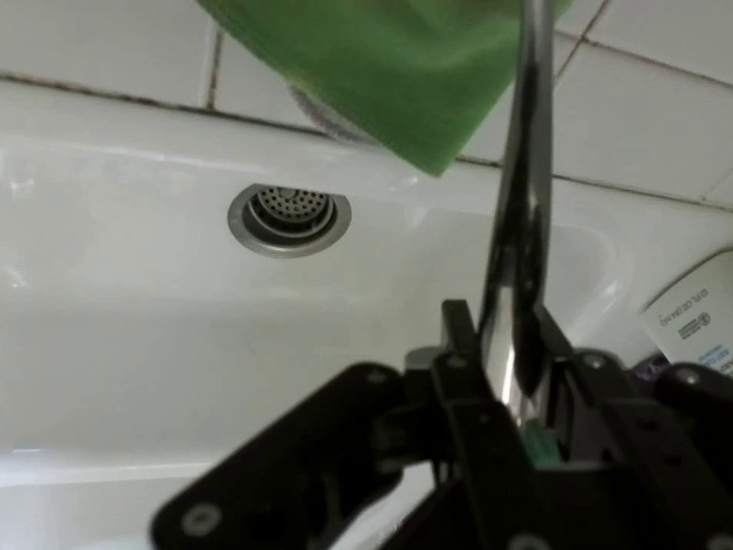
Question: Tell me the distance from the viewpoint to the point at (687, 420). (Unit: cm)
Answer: 11.0 centimetres

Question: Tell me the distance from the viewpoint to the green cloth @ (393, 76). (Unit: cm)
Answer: 17.4 centimetres

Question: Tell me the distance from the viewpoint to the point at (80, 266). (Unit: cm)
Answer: 51.3 centimetres

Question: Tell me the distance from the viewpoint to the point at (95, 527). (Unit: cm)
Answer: 66.9 centimetres

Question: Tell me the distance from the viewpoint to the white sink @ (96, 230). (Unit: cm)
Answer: 48.8 centimetres

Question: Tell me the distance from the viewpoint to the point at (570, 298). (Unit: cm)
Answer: 35.1 centimetres

